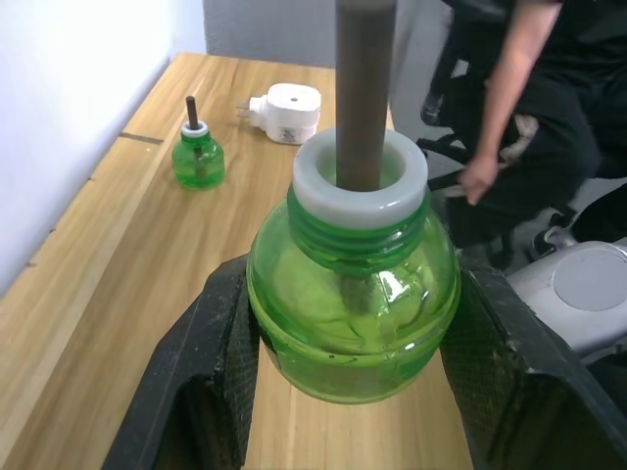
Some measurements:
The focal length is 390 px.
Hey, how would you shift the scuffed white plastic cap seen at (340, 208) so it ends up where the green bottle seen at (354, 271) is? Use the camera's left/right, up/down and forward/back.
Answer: right by 0.003m / down by 0.010m / forward by 0.008m
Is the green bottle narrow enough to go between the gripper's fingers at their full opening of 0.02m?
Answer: no
